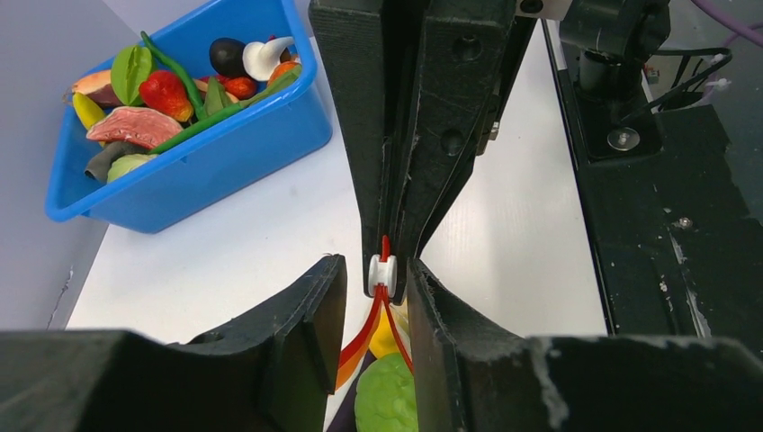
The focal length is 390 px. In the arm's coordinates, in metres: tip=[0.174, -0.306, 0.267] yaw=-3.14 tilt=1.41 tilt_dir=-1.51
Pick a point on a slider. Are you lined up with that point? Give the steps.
Slider: pixel (382, 273)
Going straight down, the gripper lands at: (384, 274)
Offset right in the image ≈ -0.001 m
Offset up in the image ≈ 0.001 m
Image right, in the arm's axes = (cos(yaw), sin(yaw)) = (cos(-3.14), sin(-3.14)) = (-1.000, -0.002)
Image up, in the arm's axes = (-sin(yaw), cos(yaw)) = (0.002, -1.000)
Move = offset right × image right + offset up × image up = -0.001 × (-1.000, -0.002) + 0.001 × (0.002, -1.000) = (0.001, -0.001) m
New position = tip + move = (0.174, -0.306) + (0.001, -0.001) = (0.175, -0.307) m
Length of the move = √(0.001² + (-0.001)²) = 0.001 m
Lined up (within 0.02 m)? 0.001 < 0.02, so yes
